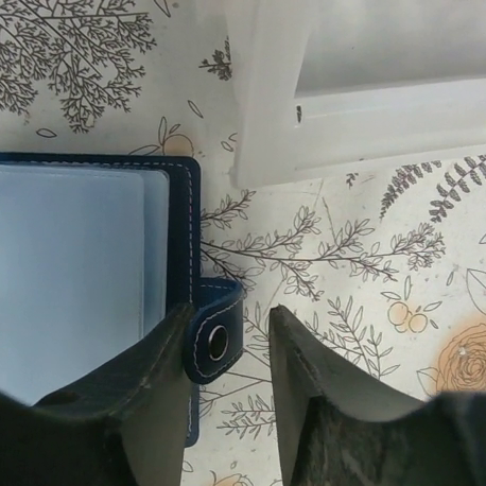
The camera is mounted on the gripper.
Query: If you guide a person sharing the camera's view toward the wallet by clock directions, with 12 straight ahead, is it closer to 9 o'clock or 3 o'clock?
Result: 9 o'clock.
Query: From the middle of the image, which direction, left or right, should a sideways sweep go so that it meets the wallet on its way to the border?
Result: Left.
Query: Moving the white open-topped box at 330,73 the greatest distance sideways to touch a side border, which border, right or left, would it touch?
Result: Left.
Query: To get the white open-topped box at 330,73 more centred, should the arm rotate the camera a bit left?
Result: No.
